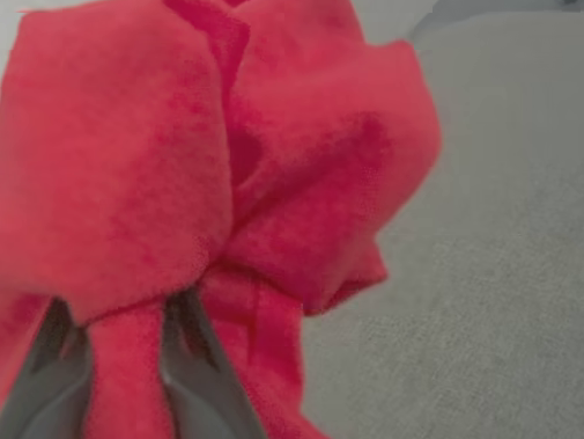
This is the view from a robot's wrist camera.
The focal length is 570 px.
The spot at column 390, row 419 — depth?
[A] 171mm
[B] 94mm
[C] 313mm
[C] 313mm
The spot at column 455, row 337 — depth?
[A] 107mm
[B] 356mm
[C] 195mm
[B] 356mm
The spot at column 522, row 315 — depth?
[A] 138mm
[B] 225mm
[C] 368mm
[C] 368mm
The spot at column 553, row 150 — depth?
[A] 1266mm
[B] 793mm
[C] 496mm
[C] 496mm
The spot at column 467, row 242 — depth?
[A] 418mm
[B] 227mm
[A] 418mm
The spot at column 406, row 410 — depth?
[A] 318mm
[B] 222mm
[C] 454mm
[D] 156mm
[A] 318mm
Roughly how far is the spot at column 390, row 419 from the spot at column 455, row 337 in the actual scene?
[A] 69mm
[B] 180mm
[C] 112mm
[A] 69mm
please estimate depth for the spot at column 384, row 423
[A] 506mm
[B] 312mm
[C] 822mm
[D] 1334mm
[B] 312mm
